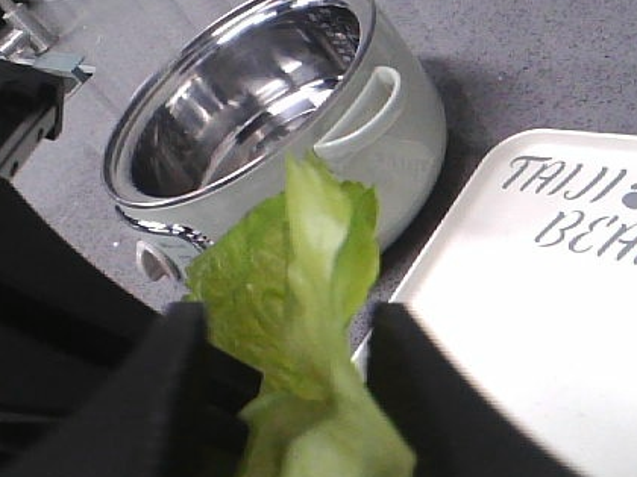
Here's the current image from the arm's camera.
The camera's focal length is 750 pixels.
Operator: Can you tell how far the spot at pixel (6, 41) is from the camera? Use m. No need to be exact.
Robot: 1.33 metres
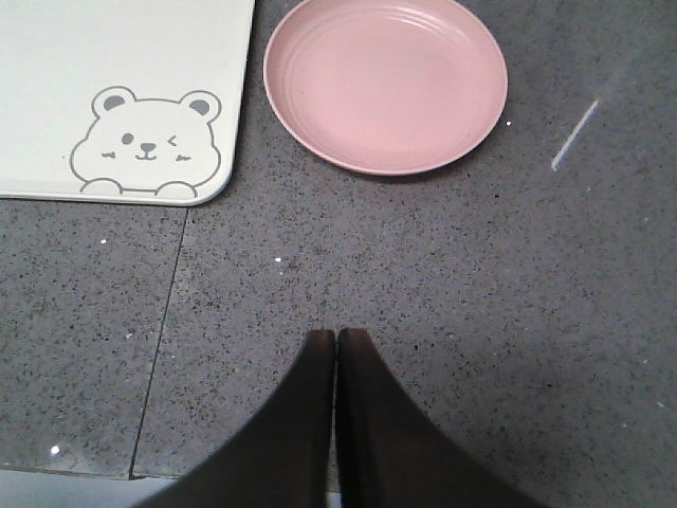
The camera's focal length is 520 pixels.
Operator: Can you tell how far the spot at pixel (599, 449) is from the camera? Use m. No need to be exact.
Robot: 0.34 metres
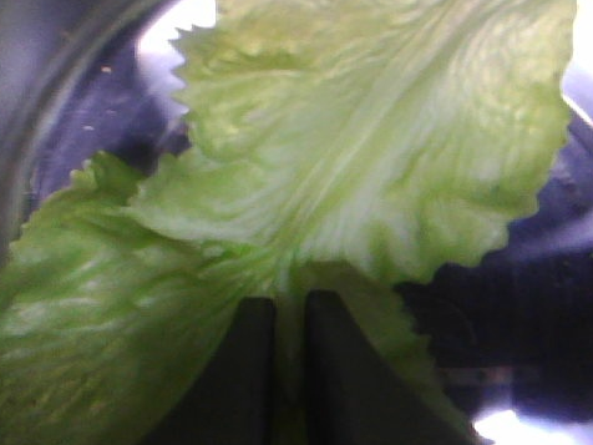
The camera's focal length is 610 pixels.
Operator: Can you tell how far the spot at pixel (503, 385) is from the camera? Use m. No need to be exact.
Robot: 0.14 metres
